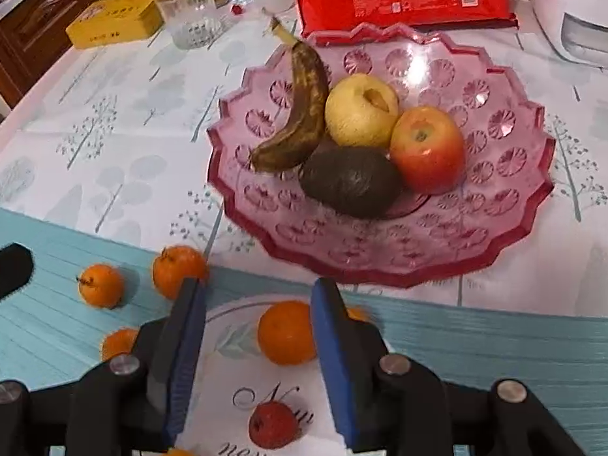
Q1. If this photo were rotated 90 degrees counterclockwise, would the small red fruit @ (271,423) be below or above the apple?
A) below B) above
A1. A) below

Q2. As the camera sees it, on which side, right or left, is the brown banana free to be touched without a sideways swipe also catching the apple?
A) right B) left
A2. B) left

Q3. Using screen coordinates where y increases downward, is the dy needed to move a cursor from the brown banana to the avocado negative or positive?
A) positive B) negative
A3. A) positive

